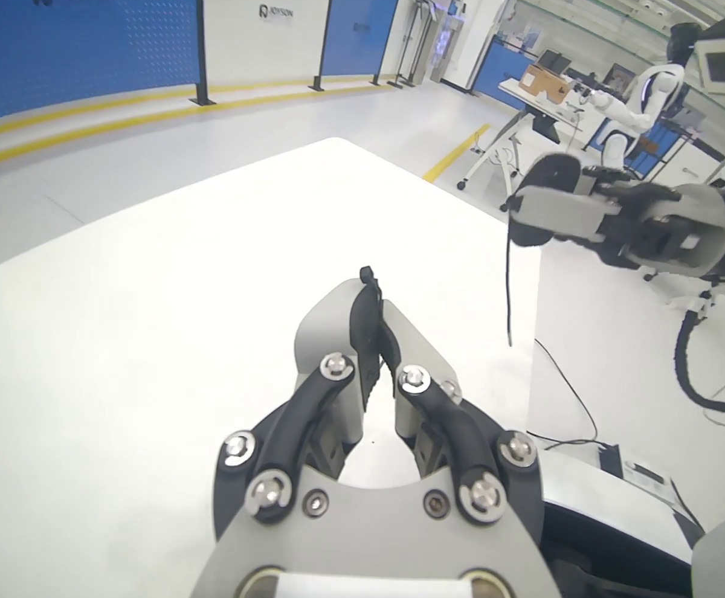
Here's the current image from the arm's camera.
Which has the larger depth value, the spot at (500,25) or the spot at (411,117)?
the spot at (500,25)
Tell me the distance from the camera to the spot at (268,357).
about 0.314 m
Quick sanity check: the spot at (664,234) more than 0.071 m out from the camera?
yes
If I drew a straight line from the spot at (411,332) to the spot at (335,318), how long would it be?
about 0.031 m
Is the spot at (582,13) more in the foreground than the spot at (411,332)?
no
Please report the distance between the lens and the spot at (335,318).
about 0.096 m
